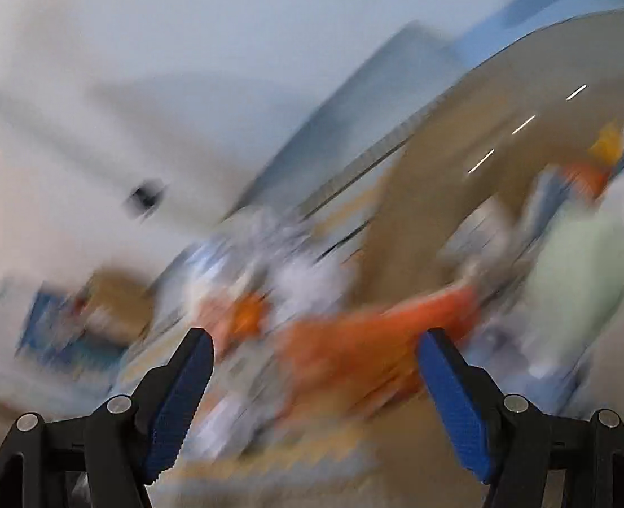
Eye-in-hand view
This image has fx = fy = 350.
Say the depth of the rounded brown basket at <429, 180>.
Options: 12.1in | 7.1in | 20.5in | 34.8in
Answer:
7.1in
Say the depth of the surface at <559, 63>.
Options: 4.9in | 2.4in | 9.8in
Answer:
4.9in
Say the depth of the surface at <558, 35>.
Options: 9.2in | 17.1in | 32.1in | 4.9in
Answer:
4.9in
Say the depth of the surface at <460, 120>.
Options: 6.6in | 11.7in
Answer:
6.6in
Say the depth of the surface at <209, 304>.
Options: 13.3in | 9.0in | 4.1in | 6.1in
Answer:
13.3in
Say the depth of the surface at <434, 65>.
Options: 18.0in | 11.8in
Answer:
11.8in
